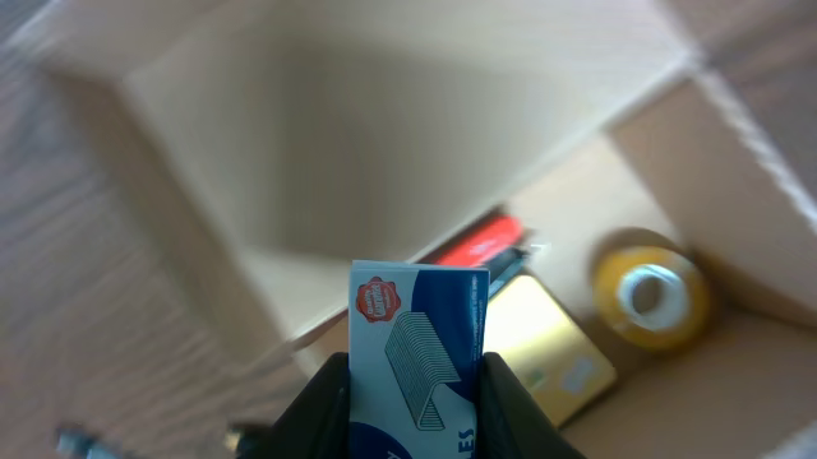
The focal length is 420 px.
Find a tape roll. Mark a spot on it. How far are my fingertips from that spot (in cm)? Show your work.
Where the fingertips would meet: at (408, 376), depth ≈ 9.5 cm
Tape roll: at (651, 291), depth ≈ 23.4 cm
Ahead = object depth − fingertip depth = 23.4 − 9.5 = 13.9 cm
Right of the fingertips ≈ 13.7 cm
Down from the fingertips ≈ 0.1 cm
Distance = √(ahead² + right² + down²) = √(13.9² + 13.7² + 0.1²) = 19.5 cm
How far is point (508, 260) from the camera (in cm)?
23.9
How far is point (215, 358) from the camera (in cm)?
27.9
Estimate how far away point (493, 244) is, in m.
0.233
